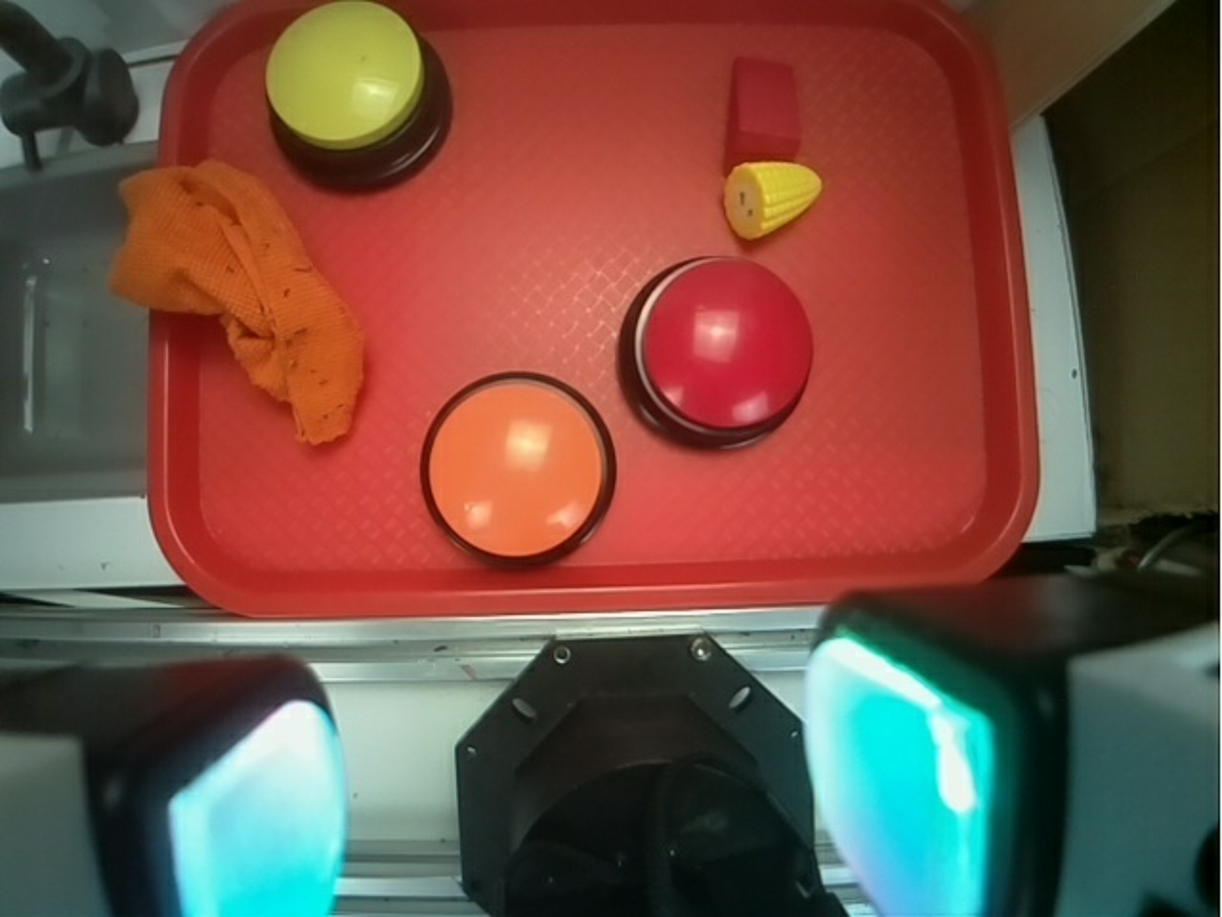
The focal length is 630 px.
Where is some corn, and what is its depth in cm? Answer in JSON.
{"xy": [770, 195], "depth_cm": 26.3}
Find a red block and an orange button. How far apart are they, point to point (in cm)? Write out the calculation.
Red block: at (762, 104), depth: about 27.7 cm
Orange button: at (518, 469), depth: about 25.4 cm
Gap in the image plane: about 19.7 cm
Depth gap = 27.7 - 25.4 = 2.3 cm
Distance = sqrt(gap in the image plane^2 + depth gap^2) = sqrt(19.7^2 + 2.3^2) = 19.8 cm
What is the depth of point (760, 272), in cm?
26.0
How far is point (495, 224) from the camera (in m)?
0.292
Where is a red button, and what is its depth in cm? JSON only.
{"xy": [722, 350], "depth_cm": 25.7}
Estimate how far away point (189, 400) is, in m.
0.283
